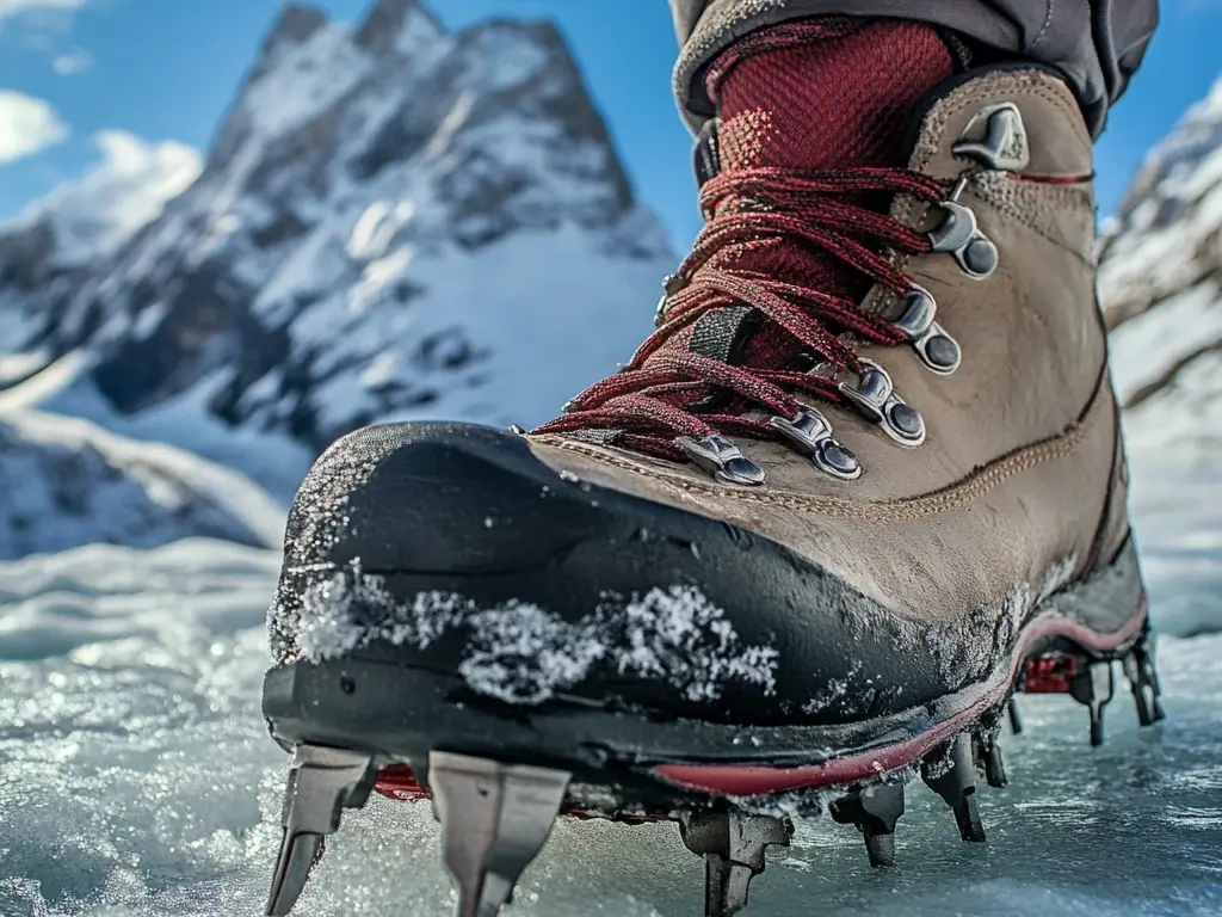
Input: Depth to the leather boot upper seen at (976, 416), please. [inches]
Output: 20.6
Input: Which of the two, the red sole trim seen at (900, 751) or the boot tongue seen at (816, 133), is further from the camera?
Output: boot tongue
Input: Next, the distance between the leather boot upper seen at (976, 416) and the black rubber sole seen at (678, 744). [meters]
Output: 0.195
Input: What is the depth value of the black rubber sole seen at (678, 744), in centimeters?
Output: 37.9
